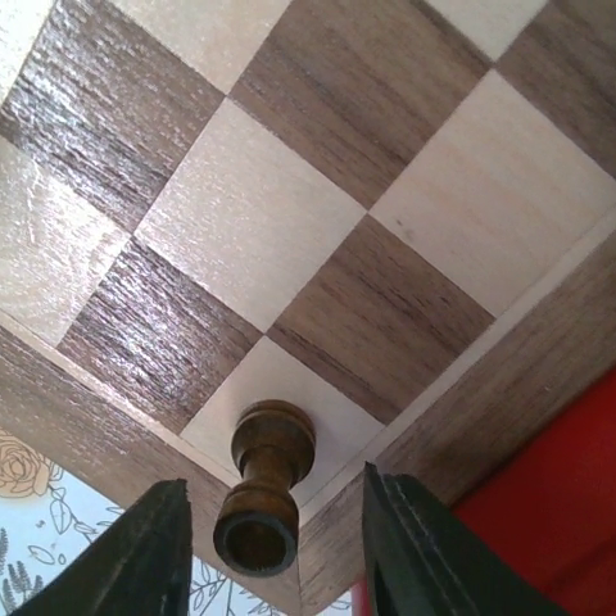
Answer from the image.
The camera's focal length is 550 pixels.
Pointing the TCP at the board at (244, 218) means moving it in the image up.
The along-axis distance from the fingertips to the board works out to 24 millimetres.
The TCP must translate sideways to align with the board, by 8 millimetres to the left.
